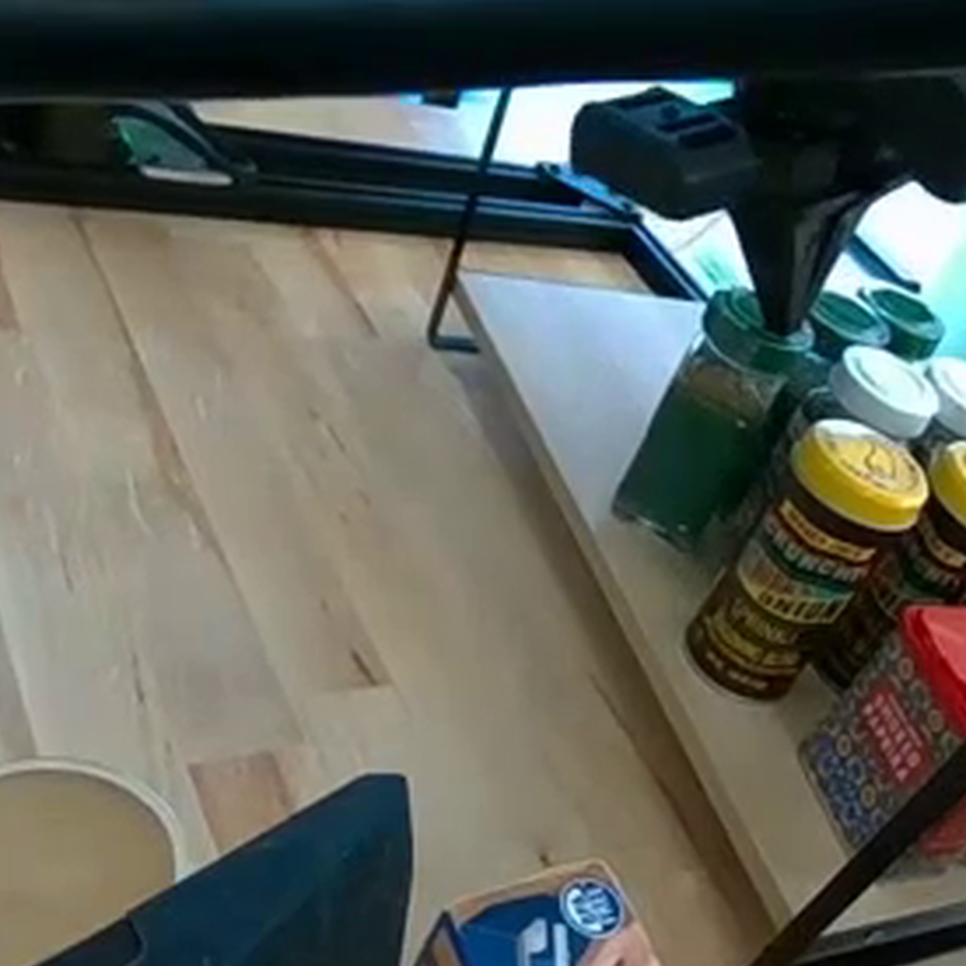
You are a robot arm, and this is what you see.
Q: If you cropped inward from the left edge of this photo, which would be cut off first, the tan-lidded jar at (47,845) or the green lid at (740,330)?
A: the tan-lidded jar
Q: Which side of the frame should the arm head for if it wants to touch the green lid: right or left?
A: right
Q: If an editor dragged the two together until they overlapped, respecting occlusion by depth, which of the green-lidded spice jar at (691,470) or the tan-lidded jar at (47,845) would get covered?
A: the green-lidded spice jar
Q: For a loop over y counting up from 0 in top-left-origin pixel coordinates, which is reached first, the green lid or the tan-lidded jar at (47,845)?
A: the green lid
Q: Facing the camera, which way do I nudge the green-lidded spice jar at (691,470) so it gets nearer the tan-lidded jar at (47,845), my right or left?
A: right
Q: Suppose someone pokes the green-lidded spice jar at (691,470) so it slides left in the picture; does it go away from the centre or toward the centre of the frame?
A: toward the centre
